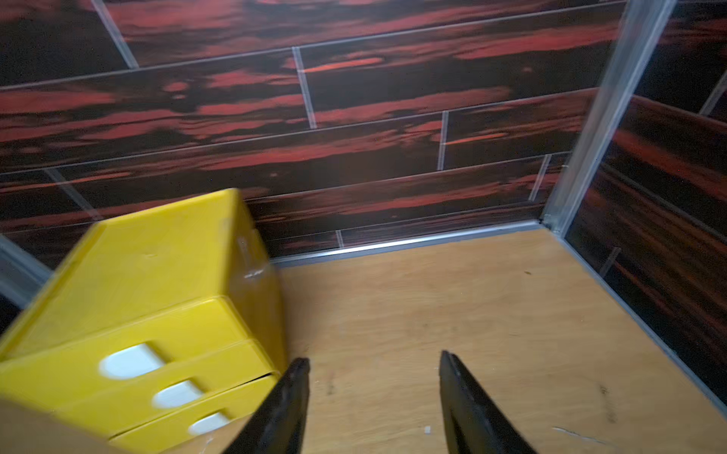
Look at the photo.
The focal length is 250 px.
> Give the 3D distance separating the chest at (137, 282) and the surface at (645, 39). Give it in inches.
28.7 in
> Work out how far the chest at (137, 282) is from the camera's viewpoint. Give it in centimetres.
25.8 cm
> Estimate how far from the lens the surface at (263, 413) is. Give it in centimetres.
7.1 cm
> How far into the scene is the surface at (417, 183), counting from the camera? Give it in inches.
20.5 in
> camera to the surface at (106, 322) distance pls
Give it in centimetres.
22.5 cm
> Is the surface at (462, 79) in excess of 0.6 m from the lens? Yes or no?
no
